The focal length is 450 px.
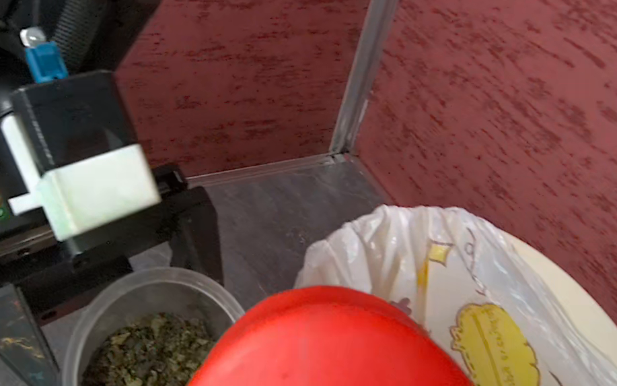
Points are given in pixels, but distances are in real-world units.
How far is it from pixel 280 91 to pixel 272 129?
76mm

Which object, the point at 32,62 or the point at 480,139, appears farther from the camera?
the point at 480,139

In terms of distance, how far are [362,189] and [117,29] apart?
2.265 feet

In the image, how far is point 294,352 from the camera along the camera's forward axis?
0.260ft

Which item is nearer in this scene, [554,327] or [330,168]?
[554,327]

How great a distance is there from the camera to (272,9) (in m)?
0.735

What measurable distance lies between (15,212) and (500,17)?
62.8 centimetres

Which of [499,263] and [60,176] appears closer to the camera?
[60,176]

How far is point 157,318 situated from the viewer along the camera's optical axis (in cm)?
21.9

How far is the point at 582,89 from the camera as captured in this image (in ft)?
1.793

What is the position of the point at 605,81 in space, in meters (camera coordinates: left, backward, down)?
(-0.347, -0.522, -0.120)

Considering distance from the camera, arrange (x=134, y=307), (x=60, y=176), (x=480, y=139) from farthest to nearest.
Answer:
(x=480, y=139) > (x=134, y=307) > (x=60, y=176)

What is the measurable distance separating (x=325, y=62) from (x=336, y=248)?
57.5 centimetres

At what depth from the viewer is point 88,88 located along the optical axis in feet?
0.499

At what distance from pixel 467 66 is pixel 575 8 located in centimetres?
17.3

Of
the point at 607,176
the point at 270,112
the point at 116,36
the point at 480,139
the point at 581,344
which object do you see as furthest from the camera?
the point at 270,112

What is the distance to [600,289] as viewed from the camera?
0.565m

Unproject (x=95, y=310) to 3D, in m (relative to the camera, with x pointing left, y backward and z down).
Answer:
(0.087, -0.188, 0.046)

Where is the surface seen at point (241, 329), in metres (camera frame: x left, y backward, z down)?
(0.013, -0.090, 0.025)

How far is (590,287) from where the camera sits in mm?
576

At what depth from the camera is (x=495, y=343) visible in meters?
0.385

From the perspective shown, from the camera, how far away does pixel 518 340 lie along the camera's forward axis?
1.216 ft

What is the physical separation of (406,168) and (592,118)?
1.172 ft
